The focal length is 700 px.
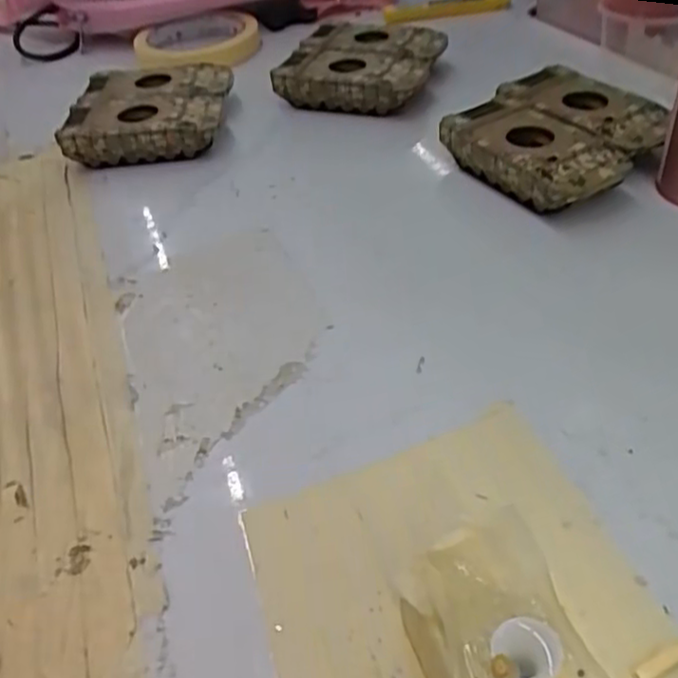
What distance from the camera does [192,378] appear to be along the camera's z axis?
0.940ft

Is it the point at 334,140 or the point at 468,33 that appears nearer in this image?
the point at 334,140

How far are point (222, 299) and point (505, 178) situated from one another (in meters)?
0.156

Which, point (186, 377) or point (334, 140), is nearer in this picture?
point (186, 377)

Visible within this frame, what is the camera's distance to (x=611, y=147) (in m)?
0.349

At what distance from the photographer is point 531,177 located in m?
0.340

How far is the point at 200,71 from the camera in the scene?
46.1 cm

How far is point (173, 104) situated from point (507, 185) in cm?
20.9

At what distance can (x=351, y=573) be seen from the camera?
217 mm

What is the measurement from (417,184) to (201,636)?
0.287 meters

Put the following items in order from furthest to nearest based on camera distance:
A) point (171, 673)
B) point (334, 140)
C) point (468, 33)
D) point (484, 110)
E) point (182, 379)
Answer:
point (468, 33) > point (334, 140) > point (484, 110) > point (182, 379) > point (171, 673)

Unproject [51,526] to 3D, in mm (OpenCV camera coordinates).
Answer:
(-98, 64, 239)

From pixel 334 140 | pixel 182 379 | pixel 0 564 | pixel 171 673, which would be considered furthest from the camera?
pixel 334 140

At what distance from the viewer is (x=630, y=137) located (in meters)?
0.357

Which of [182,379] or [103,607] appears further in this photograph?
[182,379]

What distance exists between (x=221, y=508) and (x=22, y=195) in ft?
0.875

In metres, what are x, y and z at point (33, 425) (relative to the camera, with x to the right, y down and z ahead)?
(-0.117, 0.033, 0.267)

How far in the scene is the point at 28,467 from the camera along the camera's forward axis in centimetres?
25.5

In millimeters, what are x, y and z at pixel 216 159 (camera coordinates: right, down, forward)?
(-74, -108, 417)

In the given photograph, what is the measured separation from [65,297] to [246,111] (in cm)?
21.3

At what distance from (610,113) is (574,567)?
0.847 feet

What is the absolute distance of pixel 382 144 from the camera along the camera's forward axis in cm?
42.8

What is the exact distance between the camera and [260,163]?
0.398 metres
